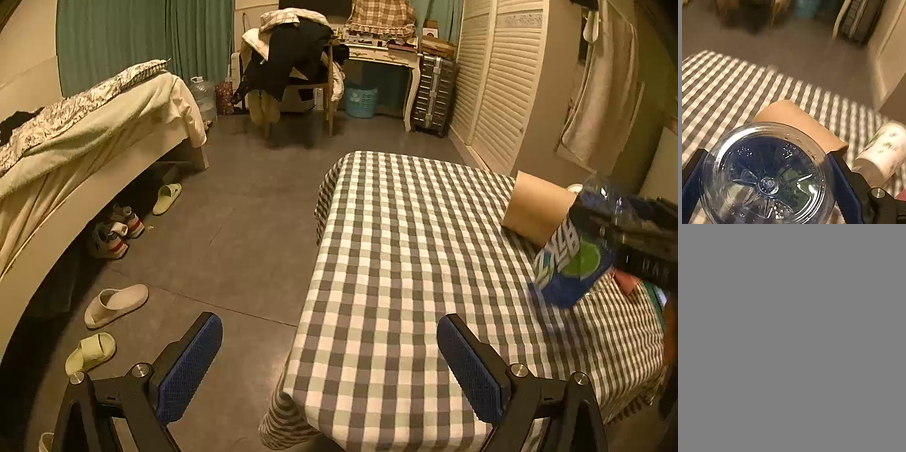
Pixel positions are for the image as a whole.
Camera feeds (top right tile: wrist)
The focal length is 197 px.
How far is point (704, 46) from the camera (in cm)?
136.0
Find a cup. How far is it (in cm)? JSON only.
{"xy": [884, 155], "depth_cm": 21.2}
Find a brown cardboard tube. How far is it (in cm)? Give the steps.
Pixel: (800, 123)
Edge pixels: (764, 107), (847, 143)
Size in the image = sqrt((847 - 764)^2 + (143 - 107)^2) = 90 px
Actual size: about 9.6 cm
Depth = focal length * actual size / size in the image = 197 * 9.6 / 90 = 21.0 cm
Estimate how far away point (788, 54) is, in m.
1.518
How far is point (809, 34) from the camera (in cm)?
191.8
